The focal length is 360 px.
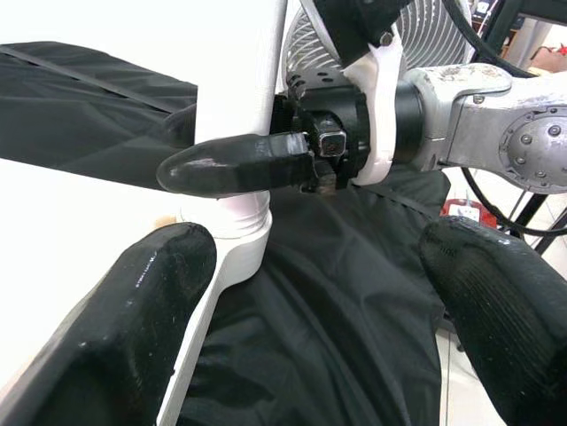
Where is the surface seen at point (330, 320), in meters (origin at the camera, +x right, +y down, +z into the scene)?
(0.023, 0.062, 0.198)

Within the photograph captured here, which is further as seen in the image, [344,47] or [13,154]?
[13,154]

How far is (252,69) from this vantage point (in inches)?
6.38

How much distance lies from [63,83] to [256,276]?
0.337 m

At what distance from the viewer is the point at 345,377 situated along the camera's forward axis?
0.172m

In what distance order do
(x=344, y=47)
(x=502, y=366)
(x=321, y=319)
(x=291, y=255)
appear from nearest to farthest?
(x=502, y=366)
(x=344, y=47)
(x=321, y=319)
(x=291, y=255)

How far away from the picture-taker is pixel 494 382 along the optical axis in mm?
69

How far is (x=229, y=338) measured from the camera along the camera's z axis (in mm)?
178

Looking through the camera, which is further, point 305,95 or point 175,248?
point 305,95

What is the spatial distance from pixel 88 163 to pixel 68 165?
0.54 inches

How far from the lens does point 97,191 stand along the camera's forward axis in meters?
0.242

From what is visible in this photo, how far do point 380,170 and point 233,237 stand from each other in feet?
0.287

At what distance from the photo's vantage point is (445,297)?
0.290 ft

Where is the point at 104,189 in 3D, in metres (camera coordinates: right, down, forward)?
(-0.126, -0.013, 0.245)

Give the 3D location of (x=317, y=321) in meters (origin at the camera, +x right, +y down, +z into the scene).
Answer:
(0.016, 0.062, 0.196)

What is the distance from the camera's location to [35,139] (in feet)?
0.976

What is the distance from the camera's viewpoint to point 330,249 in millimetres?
247

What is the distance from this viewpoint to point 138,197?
0.804ft

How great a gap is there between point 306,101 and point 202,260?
0.353ft

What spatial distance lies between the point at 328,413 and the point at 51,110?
354 millimetres

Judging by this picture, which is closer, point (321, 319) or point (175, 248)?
point (175, 248)

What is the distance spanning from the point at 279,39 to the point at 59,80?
351 millimetres

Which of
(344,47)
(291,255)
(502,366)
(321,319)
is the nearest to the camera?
(502,366)
